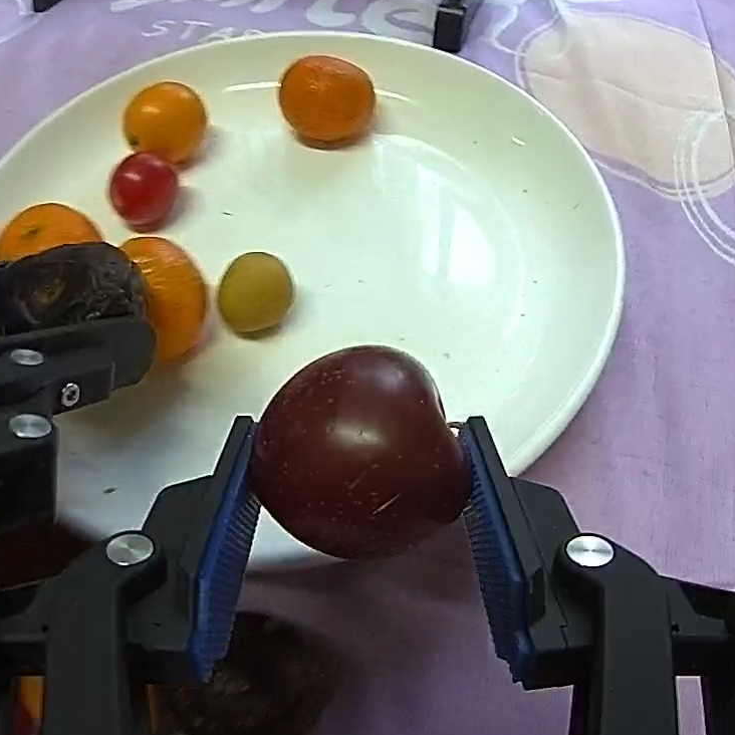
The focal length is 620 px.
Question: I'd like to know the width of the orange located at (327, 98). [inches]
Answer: 1.7 inches

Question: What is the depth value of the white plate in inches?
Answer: 9.4 inches

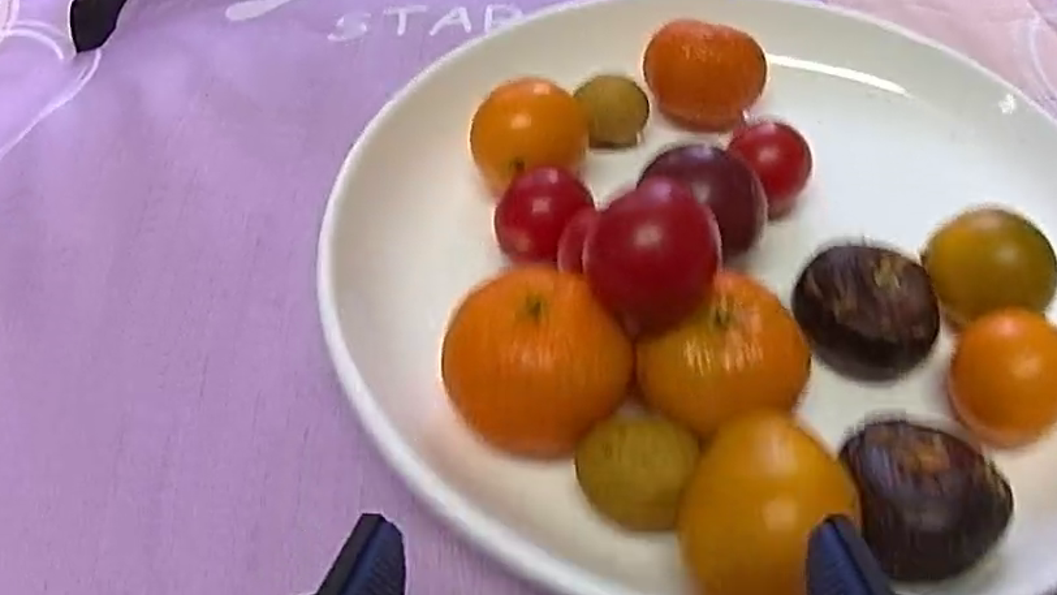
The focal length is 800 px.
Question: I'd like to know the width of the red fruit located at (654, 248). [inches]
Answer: 1.2 inches

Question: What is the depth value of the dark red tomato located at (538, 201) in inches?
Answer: 8.6 inches

